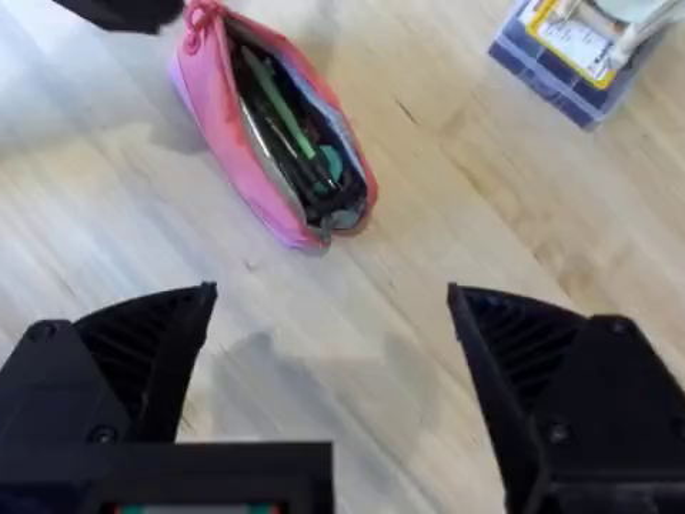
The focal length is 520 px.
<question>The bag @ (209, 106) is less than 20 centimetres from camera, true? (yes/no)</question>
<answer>no</answer>
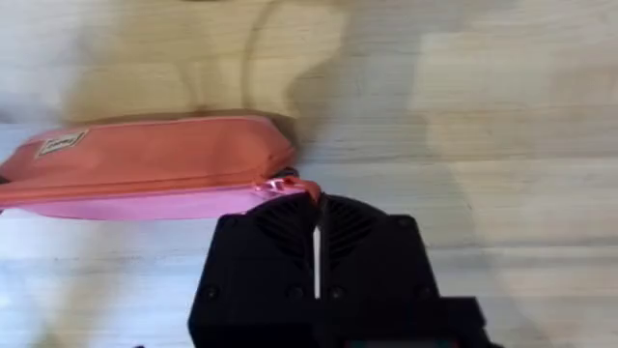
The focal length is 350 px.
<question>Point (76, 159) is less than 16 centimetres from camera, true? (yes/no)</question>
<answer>no</answer>
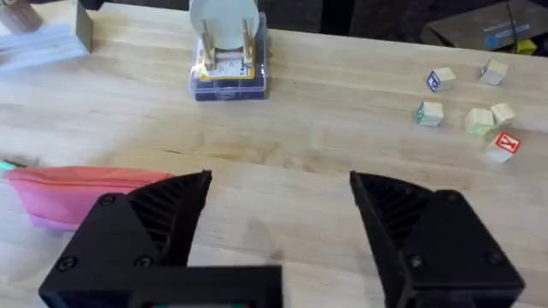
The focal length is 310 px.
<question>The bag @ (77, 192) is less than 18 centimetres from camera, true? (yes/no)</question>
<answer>no</answer>
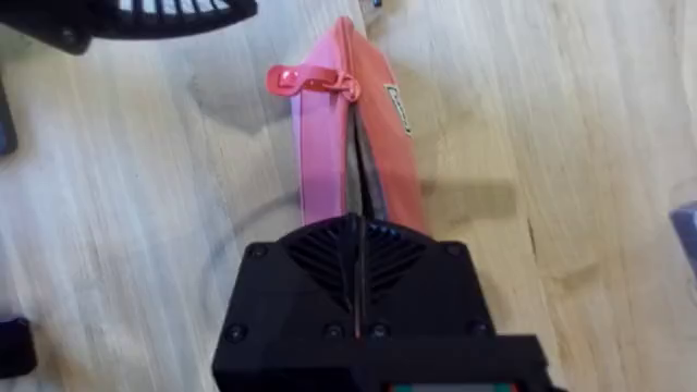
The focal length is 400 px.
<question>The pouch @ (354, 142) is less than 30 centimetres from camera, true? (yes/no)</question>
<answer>yes</answer>
